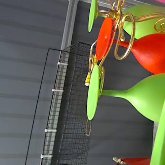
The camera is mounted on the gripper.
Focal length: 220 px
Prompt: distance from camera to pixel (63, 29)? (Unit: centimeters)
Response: 89.8 cm

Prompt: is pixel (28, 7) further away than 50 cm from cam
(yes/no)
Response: Yes

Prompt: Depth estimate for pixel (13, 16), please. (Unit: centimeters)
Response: 87.9 cm

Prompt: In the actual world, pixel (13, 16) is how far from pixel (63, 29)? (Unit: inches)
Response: 6.6 in

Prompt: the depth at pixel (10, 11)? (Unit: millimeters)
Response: 879 mm

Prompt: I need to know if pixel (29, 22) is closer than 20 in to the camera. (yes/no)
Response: No

